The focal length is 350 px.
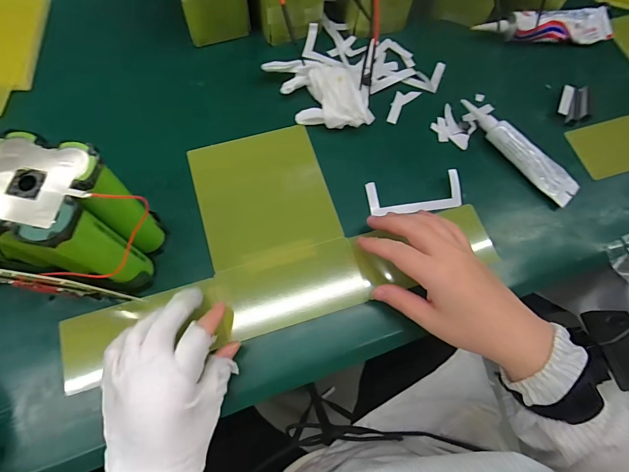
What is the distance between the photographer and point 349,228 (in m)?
0.356

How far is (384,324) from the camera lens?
0.323 m

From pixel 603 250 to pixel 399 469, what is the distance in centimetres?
28.4

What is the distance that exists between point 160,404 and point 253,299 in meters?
0.119

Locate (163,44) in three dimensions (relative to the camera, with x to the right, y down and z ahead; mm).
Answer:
(-184, -231, 421)

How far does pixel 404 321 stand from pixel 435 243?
0.254 ft

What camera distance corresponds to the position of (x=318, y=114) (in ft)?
1.255

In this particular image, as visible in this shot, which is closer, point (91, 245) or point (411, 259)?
point (91, 245)

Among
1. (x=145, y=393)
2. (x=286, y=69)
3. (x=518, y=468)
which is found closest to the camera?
(x=145, y=393)

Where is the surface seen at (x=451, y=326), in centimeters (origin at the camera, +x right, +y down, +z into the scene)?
(10.8, 7.2, 28.1)

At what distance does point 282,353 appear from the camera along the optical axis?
31.5cm

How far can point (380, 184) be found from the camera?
1.233ft

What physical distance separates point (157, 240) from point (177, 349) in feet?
0.362

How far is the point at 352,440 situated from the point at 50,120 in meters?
0.499

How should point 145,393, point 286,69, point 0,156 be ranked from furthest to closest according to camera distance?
point 286,69 → point 145,393 → point 0,156

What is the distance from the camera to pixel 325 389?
91.6 centimetres

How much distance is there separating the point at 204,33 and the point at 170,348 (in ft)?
1.146

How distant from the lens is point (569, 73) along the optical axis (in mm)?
436

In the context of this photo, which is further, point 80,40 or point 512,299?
point 80,40

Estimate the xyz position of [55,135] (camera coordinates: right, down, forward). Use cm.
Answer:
(-27.6, -10.6, 36.5)

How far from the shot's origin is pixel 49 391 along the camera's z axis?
0.285m

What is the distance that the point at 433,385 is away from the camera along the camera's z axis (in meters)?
0.466

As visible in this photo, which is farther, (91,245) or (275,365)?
(275,365)
